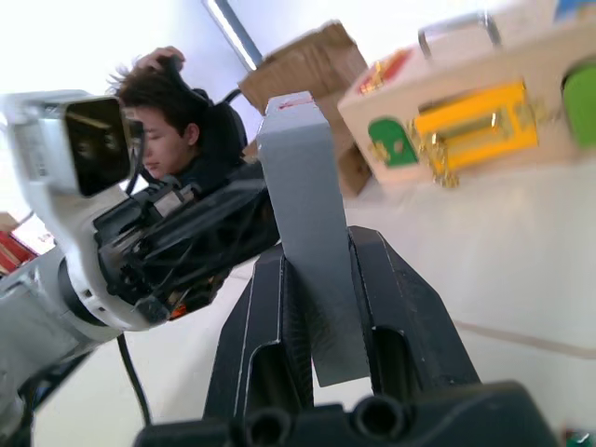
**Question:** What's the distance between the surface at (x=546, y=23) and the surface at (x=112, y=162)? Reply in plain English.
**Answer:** Straight line: 0.423 m.

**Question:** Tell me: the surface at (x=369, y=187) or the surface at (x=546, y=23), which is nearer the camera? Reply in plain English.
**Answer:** The surface at (x=546, y=23), I think.

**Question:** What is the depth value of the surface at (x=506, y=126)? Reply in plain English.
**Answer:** The surface at (x=506, y=126) sits about 0.404 m away.

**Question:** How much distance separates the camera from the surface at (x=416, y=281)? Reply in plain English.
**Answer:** That's 0.071 m.

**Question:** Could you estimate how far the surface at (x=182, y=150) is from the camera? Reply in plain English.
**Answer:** 0.896 m or so.

